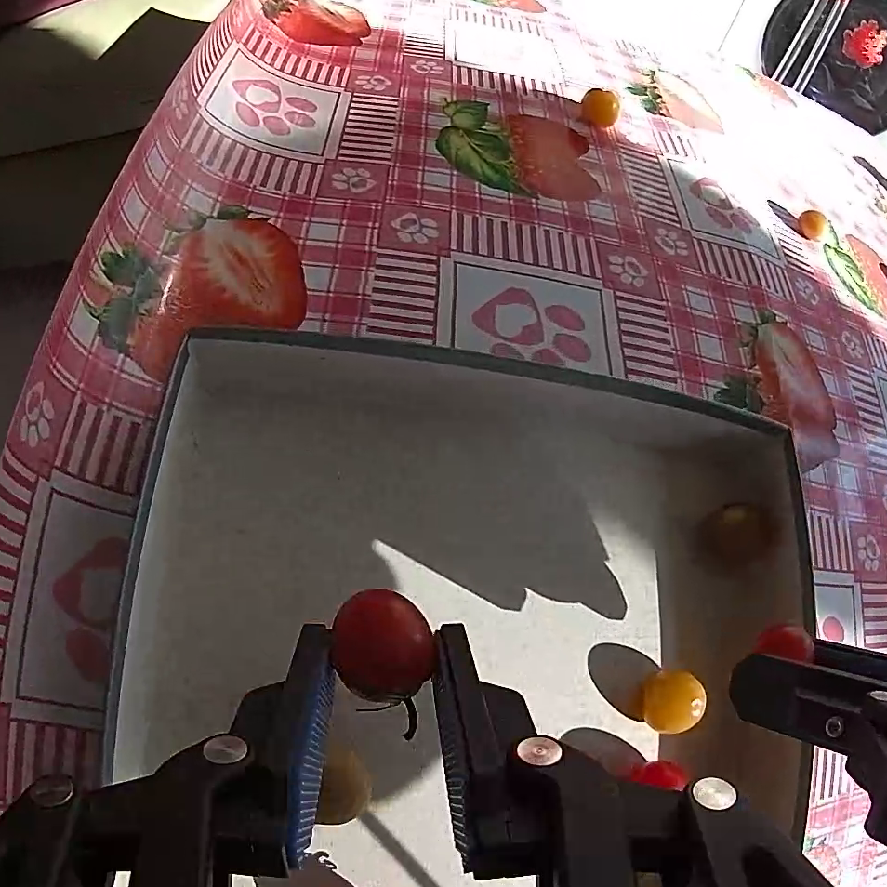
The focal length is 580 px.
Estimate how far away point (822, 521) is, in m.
0.201
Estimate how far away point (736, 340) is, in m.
0.229
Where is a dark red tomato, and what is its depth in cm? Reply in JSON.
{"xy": [380, 640], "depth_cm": 11.1}
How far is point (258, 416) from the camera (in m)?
0.187
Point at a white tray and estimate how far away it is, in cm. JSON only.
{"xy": [469, 452], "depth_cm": 19.2}
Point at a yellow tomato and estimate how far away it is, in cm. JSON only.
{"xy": [674, 701], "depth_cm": 15.5}
